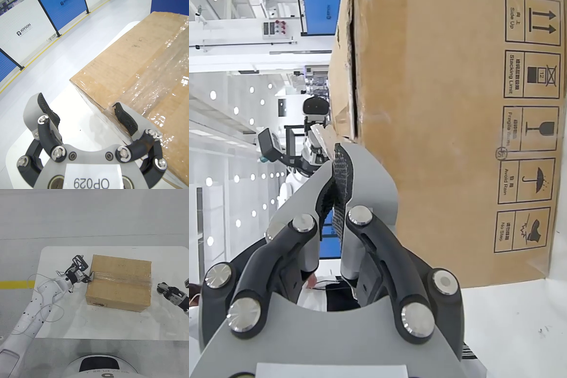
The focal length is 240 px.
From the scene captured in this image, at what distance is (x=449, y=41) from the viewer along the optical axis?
0.524 feet

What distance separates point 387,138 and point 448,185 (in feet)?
0.196

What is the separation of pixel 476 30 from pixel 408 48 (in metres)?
0.052

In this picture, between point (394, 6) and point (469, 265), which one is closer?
point (394, 6)

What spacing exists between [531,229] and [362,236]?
181 millimetres

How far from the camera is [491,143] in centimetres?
18.5

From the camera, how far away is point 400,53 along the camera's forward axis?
0.511 feet

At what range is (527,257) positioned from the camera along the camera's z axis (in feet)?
0.709

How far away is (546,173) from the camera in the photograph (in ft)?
0.655

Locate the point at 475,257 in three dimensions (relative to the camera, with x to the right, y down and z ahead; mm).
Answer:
(75, 55, 208)

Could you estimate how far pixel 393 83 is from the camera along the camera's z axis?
0.161 m

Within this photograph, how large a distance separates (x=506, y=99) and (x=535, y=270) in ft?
0.472

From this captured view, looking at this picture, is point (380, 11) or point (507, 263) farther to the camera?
point (507, 263)

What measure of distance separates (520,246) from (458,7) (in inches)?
7.50

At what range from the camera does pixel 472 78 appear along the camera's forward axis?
6.68 inches

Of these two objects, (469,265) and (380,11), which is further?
(469,265)

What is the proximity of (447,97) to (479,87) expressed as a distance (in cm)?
2.5

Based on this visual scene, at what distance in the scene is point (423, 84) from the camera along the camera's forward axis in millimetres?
164

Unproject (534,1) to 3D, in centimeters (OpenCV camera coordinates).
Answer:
(11.5, -13.3, 16.2)

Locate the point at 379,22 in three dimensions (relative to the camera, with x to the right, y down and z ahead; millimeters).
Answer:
(1, -112, 147)

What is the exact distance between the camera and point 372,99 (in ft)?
0.527
